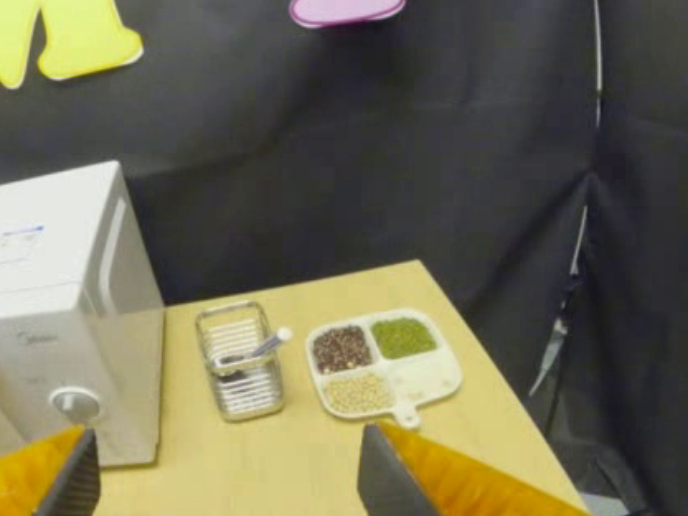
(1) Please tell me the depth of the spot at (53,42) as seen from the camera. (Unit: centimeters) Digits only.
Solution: 60.0
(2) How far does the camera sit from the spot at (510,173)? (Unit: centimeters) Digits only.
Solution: 85.8
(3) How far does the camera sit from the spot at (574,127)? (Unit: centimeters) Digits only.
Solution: 84.1
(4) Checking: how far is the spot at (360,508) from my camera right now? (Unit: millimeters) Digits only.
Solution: 439
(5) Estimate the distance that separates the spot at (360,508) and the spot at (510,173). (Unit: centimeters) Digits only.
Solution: 64.3
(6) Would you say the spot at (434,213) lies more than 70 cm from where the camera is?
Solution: Yep.
